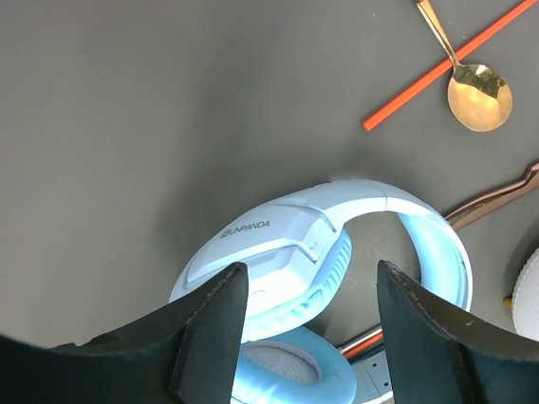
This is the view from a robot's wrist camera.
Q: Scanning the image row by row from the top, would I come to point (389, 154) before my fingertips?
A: yes
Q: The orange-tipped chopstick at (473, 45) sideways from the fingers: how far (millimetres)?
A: 109 millimetres to the right
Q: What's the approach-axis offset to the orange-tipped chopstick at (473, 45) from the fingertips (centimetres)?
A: 17.3 centimetres
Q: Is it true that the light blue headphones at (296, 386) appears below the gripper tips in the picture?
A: yes
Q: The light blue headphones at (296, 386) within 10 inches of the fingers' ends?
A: yes
